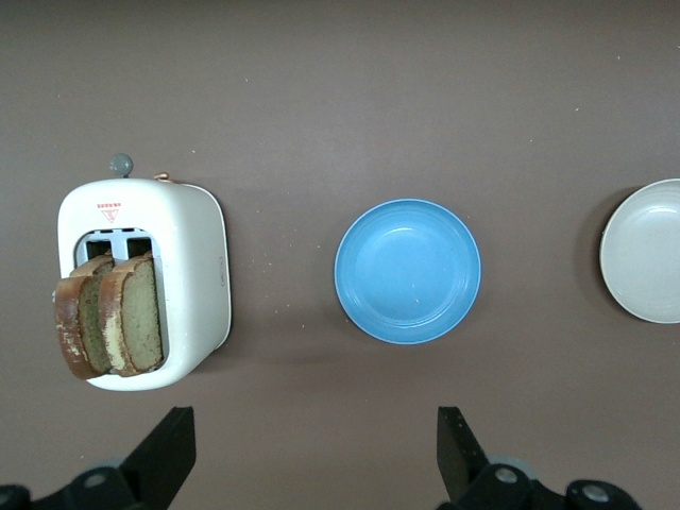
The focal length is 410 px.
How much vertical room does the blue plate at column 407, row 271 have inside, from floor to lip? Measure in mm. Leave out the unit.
17
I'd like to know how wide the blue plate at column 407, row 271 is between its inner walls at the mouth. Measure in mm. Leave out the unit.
187
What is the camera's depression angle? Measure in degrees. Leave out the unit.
85
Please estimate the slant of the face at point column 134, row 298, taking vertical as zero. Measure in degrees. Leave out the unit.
1
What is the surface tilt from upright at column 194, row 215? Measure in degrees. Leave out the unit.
2
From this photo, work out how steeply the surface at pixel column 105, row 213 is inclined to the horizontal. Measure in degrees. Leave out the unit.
5
